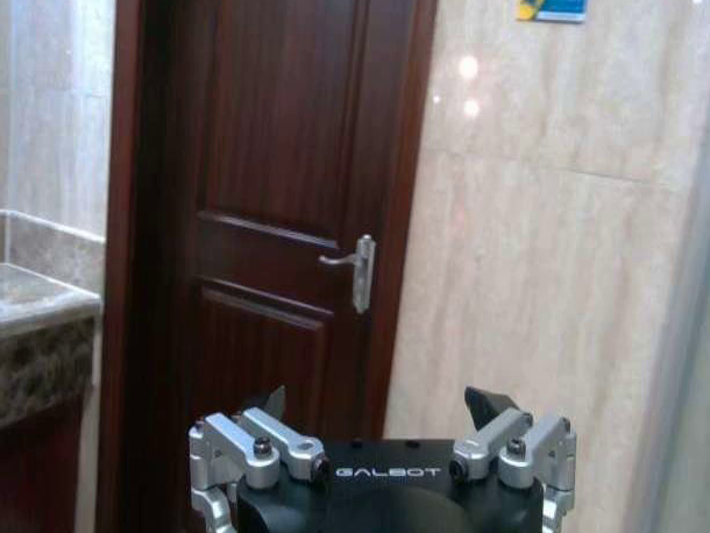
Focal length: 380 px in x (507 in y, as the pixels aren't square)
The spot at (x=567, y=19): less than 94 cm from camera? yes
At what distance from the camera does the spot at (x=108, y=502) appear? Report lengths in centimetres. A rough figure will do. 109
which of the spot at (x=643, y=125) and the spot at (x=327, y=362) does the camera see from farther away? spot at (x=327, y=362)
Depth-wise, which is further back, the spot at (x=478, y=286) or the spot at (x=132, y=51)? spot at (x=132, y=51)
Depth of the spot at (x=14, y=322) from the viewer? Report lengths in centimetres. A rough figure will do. 84
